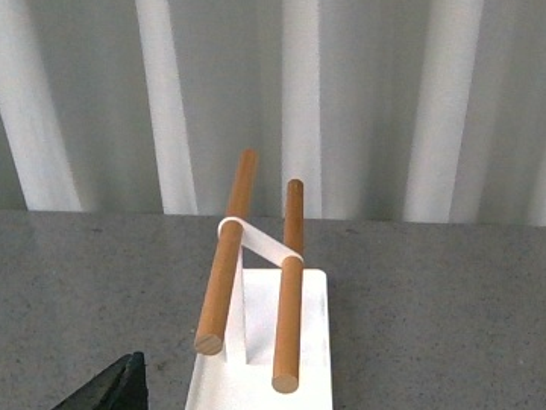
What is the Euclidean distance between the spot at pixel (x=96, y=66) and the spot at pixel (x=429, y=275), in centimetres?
41.6 cm

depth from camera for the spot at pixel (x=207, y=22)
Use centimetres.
62.3 cm

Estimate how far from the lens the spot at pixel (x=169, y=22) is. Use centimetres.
60.3 cm

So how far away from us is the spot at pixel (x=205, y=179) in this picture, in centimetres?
70.1 cm

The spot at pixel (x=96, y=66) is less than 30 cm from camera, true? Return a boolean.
false

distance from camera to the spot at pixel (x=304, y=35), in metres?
0.607 m

